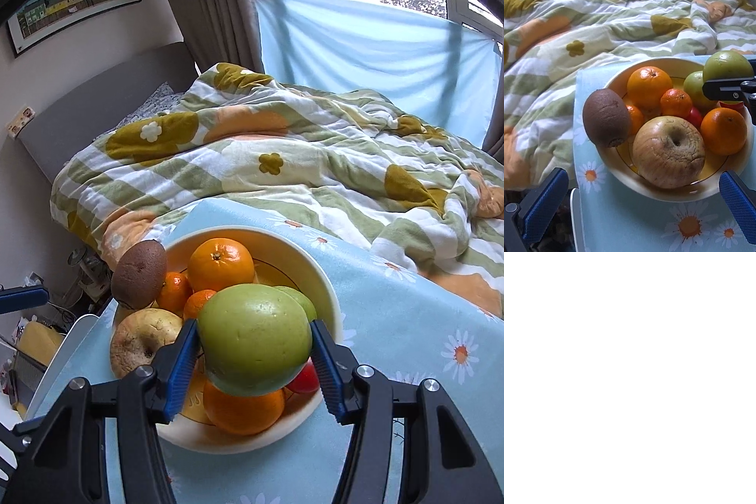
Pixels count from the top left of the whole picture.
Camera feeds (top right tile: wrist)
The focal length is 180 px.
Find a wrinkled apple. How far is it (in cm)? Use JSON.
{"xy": [669, 151], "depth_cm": 14.6}
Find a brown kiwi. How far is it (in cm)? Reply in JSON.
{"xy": [607, 118], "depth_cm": 16.6}
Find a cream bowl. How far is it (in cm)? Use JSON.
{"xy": [660, 194], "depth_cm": 15.8}
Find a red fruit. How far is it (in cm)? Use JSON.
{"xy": [694, 117], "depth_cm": 20.2}
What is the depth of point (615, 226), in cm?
17.1
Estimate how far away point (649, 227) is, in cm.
17.1
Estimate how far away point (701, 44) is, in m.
0.502
